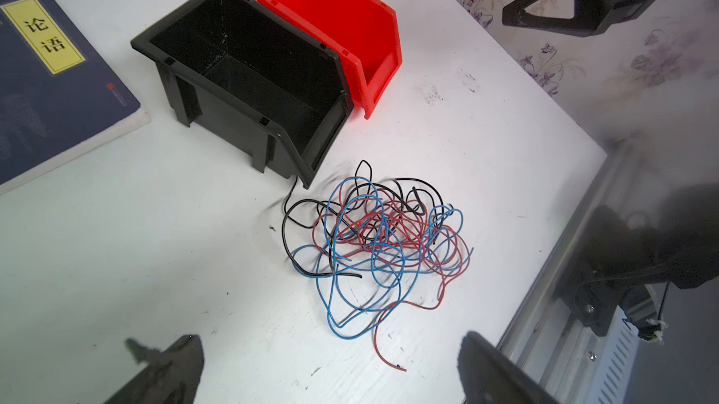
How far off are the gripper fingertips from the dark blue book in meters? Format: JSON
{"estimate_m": 0.326}
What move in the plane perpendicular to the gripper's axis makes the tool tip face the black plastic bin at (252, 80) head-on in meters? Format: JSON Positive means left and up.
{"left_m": 0.096, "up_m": 0.056}
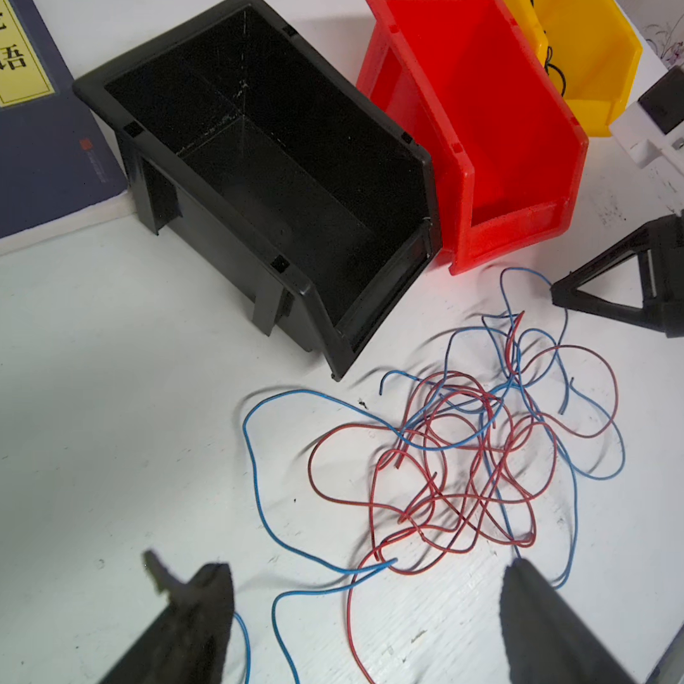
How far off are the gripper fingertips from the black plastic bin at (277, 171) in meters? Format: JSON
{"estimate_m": 0.270}
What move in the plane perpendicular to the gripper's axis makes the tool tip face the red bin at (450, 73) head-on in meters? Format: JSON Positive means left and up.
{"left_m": -0.071, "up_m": 0.113}
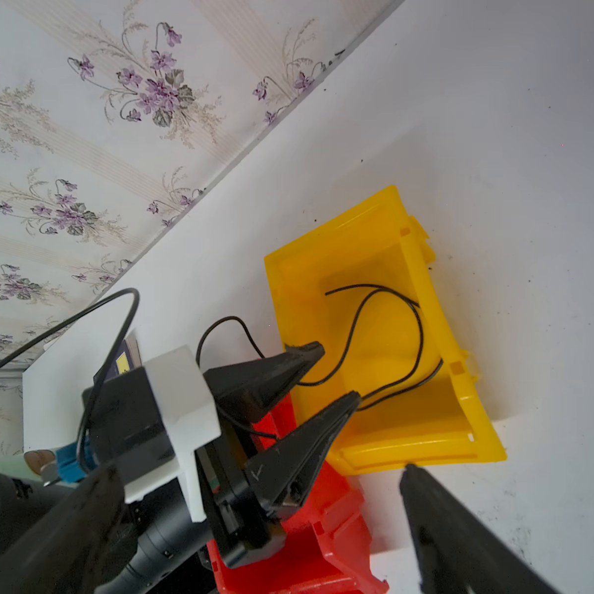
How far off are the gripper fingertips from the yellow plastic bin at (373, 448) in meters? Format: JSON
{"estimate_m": 0.185}
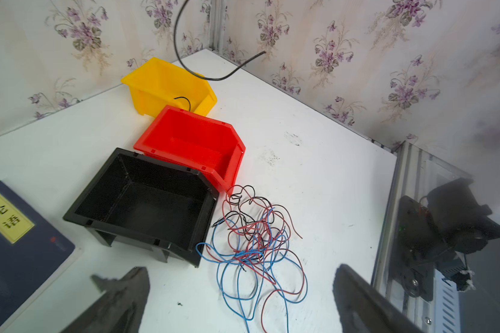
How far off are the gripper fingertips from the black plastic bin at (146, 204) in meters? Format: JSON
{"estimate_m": 0.313}
